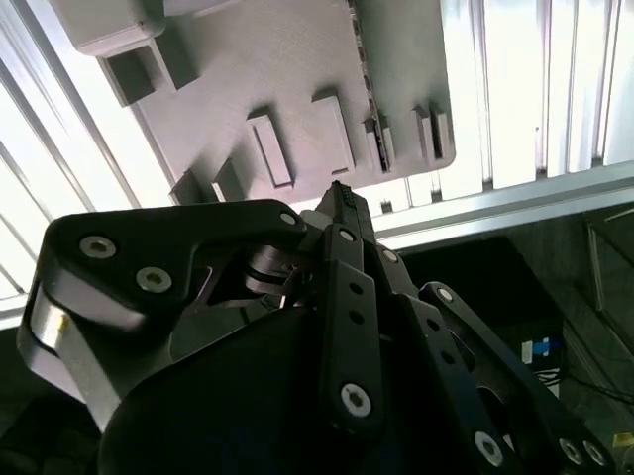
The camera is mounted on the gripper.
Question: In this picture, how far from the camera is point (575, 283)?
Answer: 51.3 inches

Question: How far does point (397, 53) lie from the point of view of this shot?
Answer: 9.8 inches

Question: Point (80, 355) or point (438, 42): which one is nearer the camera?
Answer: point (80, 355)

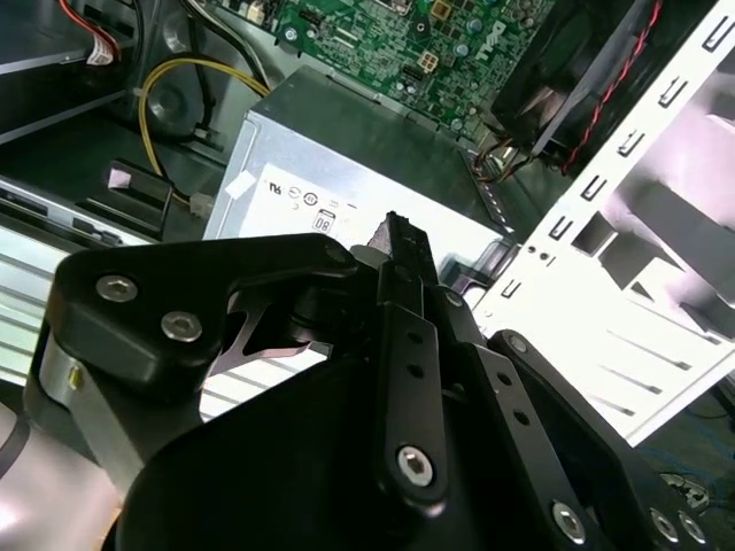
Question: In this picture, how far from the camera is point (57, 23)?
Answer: 10.8 inches

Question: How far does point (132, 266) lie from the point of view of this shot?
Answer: 3.2 inches

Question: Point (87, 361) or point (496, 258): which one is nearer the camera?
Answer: point (87, 361)

